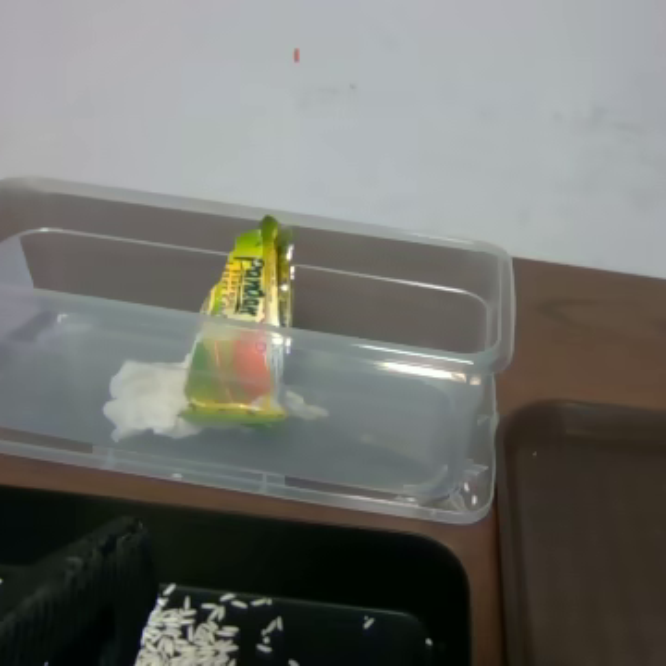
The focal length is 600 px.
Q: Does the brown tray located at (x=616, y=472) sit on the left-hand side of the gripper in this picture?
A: No
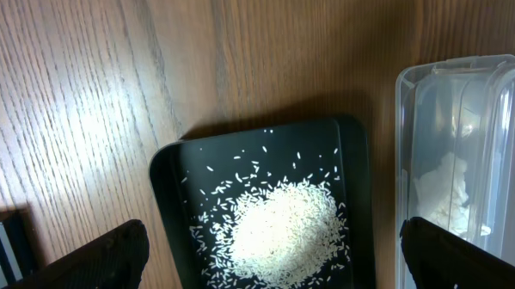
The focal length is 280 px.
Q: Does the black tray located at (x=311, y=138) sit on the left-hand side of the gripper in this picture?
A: No
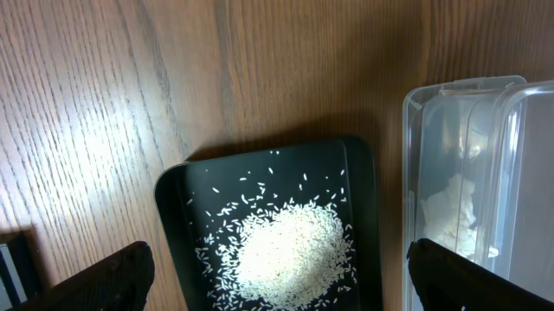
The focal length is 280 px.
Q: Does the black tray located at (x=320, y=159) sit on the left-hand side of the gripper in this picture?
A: No
